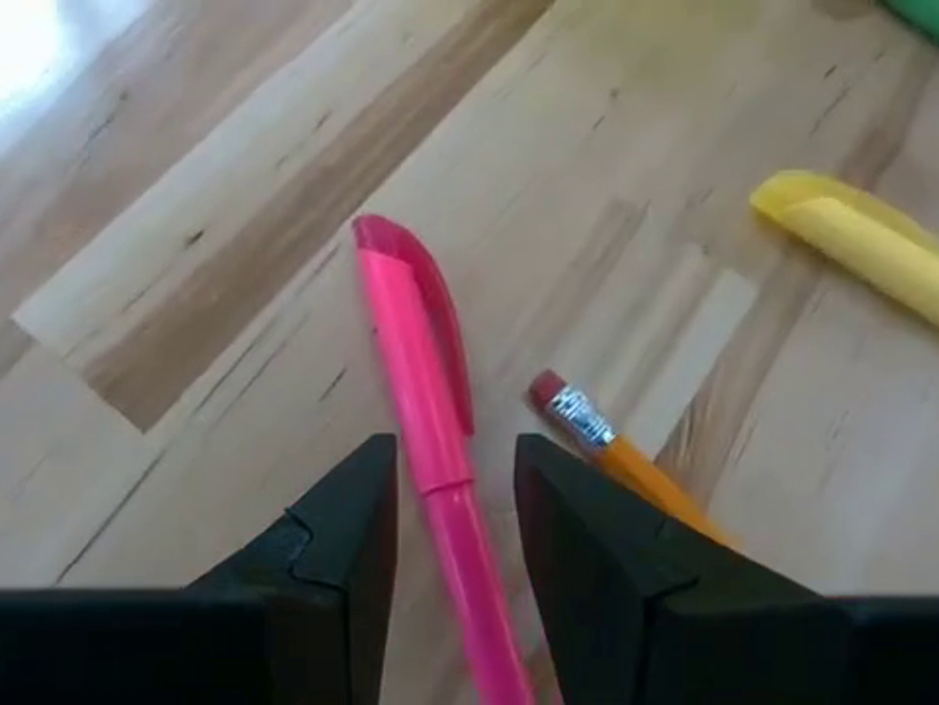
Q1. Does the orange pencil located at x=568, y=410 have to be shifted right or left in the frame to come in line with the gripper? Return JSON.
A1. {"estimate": "left"}

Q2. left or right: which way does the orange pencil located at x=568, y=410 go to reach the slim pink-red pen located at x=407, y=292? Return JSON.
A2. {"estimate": "left"}

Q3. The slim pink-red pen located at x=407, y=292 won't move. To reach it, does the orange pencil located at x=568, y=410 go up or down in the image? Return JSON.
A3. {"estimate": "up"}

